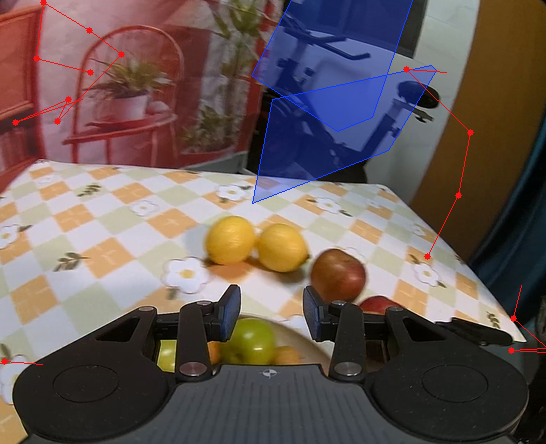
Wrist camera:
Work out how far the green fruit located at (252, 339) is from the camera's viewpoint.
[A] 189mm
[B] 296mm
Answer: A
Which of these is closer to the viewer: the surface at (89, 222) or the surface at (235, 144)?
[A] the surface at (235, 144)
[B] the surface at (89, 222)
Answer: B
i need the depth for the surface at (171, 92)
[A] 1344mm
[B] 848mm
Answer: B
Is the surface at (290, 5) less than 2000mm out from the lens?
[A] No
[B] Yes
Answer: B
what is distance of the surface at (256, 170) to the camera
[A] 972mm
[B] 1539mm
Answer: B
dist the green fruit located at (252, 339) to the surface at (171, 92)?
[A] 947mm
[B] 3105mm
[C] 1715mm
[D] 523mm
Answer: A
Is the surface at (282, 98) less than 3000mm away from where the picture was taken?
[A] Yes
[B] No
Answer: A
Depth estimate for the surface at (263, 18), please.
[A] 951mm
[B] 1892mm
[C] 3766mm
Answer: A
